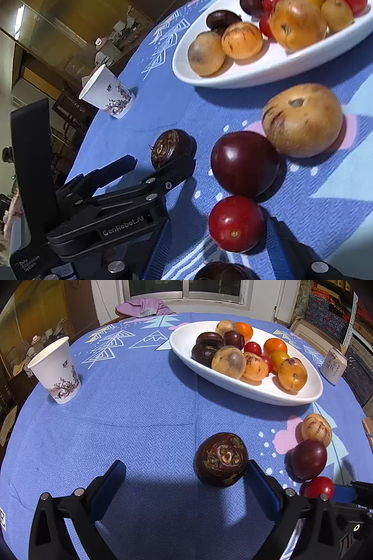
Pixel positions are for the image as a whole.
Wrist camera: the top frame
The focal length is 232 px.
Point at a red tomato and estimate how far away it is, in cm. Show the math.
Position in the image: (236, 223)
Edges: (222, 200), (252, 248)
Size in pixels = sqrt((252 - 222)^2 + (248 - 200)^2) = 57 px
Physical size ≈ 3.0 cm
Depth = focal length * physical size / size in pixels = 232 * 3.0 / 57 = 12.2 cm
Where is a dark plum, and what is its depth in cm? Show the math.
Position in the image: (245, 164)
Edges: (219, 138), (269, 187)
Size in pixels = sqrt((269 - 219)^2 + (187 - 138)^2) = 70 px
Physical size ≈ 4.0 cm
Depth = focal length * physical size / size in pixels = 232 * 4.0 / 70 = 13.3 cm
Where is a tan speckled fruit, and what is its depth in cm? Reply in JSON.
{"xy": [302, 120], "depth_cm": 10.9}
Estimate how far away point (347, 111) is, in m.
0.13
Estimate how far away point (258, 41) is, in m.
0.18
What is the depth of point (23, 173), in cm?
10.2
